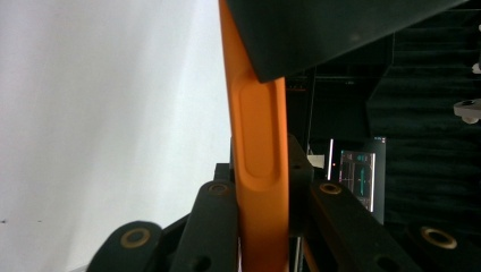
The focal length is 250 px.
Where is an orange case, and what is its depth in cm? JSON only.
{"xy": [255, 99], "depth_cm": 5.5}
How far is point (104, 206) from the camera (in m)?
0.186
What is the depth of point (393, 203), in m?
1.846
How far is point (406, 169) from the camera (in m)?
1.855
